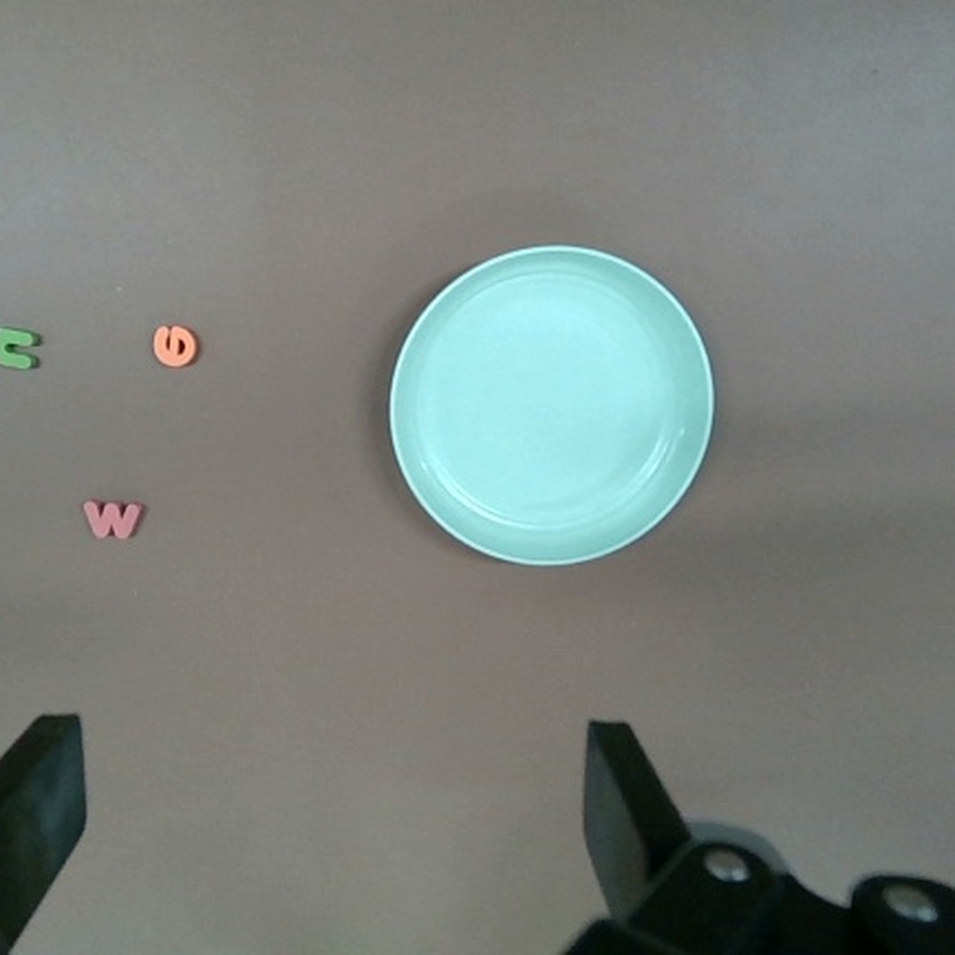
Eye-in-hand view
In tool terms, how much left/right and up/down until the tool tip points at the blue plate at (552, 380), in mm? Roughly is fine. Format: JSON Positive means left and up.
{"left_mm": -111, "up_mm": 47}
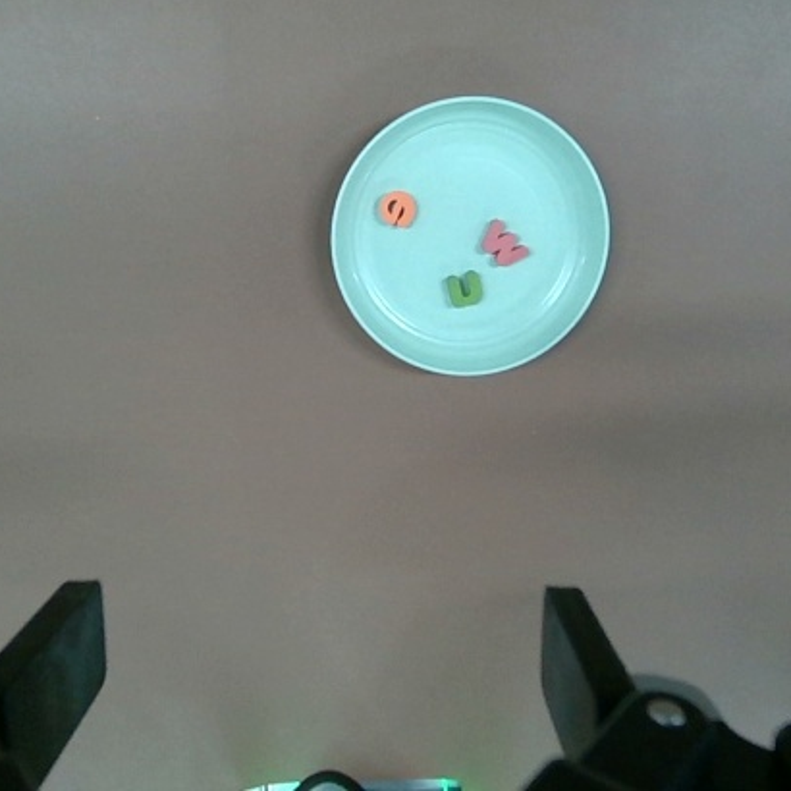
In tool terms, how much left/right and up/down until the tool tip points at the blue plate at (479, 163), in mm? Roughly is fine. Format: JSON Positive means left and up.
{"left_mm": -86, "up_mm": 136}
